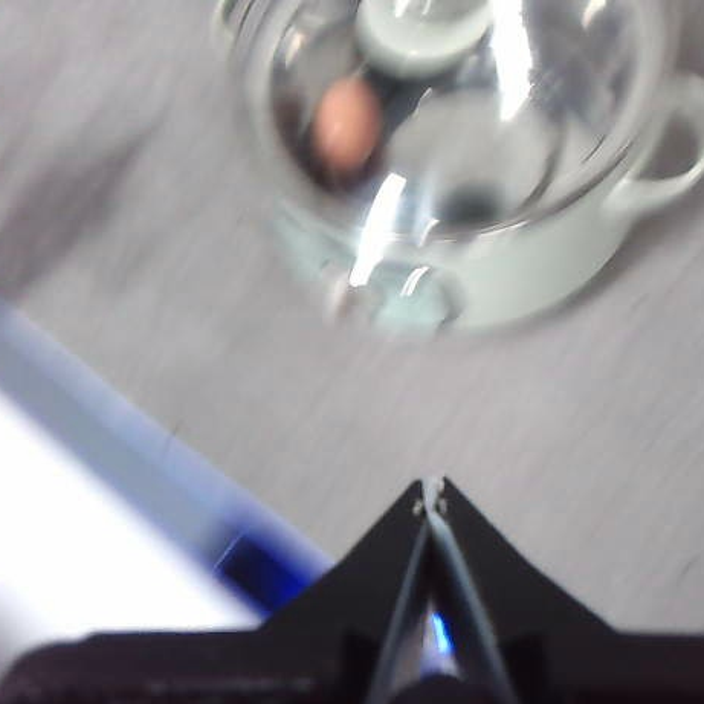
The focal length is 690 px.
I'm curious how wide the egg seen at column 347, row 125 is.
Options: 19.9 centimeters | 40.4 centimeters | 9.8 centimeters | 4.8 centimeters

4.8 centimeters

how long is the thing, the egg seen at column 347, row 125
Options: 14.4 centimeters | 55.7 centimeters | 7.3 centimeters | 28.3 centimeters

7.3 centimeters

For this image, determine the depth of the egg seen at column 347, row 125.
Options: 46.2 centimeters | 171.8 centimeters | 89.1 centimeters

46.2 centimeters

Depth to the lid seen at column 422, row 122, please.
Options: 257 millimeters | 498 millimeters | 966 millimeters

498 millimeters

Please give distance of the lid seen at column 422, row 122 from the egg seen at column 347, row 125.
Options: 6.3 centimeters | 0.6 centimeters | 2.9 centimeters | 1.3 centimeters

6.3 centimeters

